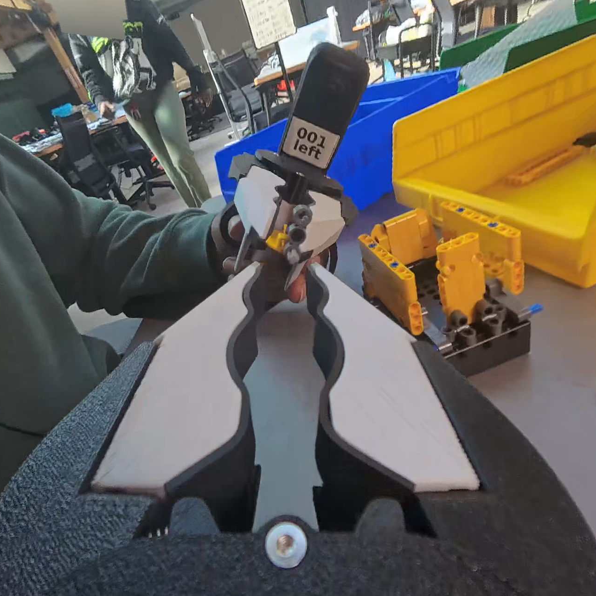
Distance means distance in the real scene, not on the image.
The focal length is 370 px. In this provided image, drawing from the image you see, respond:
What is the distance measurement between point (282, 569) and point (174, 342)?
5.8 centimetres

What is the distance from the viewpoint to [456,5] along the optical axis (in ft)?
9.792

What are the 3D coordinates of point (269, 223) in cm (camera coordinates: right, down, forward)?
(-1.4, -3.7, 18.3)

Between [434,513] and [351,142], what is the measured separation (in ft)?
1.383

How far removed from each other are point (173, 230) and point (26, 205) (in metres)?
0.130

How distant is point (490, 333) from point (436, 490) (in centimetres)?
17.8

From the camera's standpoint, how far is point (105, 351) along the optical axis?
1.178 ft

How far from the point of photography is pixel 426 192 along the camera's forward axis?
342 mm

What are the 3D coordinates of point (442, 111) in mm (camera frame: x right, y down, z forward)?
(142, -185, 376)

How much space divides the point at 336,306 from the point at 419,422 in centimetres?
4.3

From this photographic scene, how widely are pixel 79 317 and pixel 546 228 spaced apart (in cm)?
47.6

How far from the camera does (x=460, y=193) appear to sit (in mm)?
316

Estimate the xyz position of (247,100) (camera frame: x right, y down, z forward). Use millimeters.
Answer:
(-434, -1668, 3172)

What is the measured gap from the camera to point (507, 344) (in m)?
0.221

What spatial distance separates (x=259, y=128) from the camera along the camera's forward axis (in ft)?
10.753

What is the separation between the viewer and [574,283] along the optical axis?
0.262m

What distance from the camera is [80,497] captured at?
0.196ft

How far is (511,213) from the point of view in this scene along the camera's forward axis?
0.268m
